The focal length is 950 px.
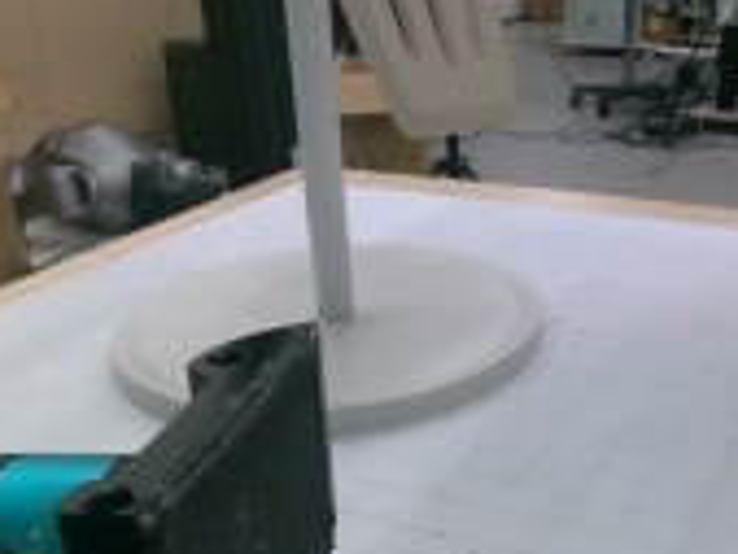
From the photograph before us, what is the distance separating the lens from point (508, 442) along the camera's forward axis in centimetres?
38.0

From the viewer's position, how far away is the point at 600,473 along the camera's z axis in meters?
0.35

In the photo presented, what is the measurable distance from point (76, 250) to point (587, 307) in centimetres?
218.4

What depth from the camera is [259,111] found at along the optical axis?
1557mm

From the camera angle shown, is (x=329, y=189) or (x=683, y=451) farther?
(x=329, y=189)

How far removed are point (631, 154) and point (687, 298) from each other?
9.250 ft

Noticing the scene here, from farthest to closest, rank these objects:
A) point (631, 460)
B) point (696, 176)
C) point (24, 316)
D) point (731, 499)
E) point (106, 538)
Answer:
point (696, 176) > point (24, 316) > point (631, 460) > point (731, 499) > point (106, 538)

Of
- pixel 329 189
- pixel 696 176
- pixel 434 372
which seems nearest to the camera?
pixel 434 372

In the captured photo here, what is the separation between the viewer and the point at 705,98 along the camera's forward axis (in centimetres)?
354.7

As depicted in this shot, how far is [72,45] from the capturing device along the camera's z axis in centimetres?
312.1

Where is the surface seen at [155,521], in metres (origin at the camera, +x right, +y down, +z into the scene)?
(-0.015, 0.017, 0.071)

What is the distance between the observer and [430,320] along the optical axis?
1.550 feet

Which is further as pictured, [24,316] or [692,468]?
[24,316]

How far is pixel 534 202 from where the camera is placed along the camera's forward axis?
2.254 feet

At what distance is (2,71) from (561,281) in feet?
8.89

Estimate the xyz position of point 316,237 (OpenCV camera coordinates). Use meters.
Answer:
(-0.022, -0.018, 0.472)

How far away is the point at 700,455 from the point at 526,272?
0.22 meters

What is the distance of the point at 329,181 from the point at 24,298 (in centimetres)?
21.5

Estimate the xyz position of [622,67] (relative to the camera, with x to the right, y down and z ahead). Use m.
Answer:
(1.078, -0.893, 3.960)

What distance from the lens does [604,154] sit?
10.519 feet

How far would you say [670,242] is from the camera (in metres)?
0.59

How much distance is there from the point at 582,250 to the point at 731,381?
0.19 meters

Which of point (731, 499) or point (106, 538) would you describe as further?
point (731, 499)
